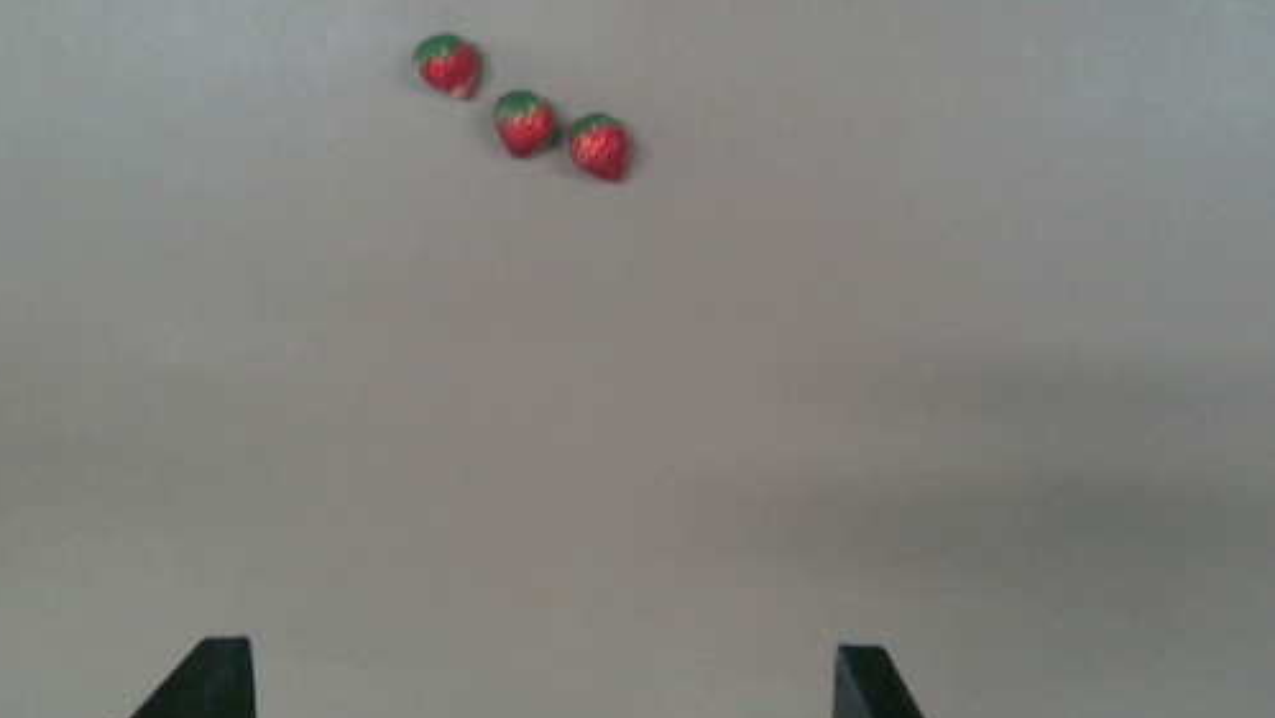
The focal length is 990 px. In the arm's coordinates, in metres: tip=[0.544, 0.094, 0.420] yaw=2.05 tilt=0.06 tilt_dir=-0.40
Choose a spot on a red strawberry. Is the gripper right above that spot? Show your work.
Red strawberry: at (450, 65)
Where the gripper would land: (629, 294)
Error right in the picture ≈ -0.095 m
Error up in the picture ≈ 0.131 m
Picture right, in the arm's axes = (cos(yaw), sin(yaw)) = (cos(2.05), sin(2.05)) = (-0.461, 0.887)
Picture up, in the arm's axes = (-sin(yaw), cos(yaw)) = (-0.887, -0.461)
Move = error right × picture right + error up × picture up = -0.095 × (-0.461, 0.887) + 0.131 × (-0.887, -0.461) = (-0.072, -0.145) m
Goal = tip + move = (0.544, 0.094) + (-0.072, -0.145) = (0.472, -0.051) m
Distance to move = √((-0.072)² + (-0.145)²) = 0.162 m
Lined up (within 0.02 m)? 0.162 ≥ 0.02, so no
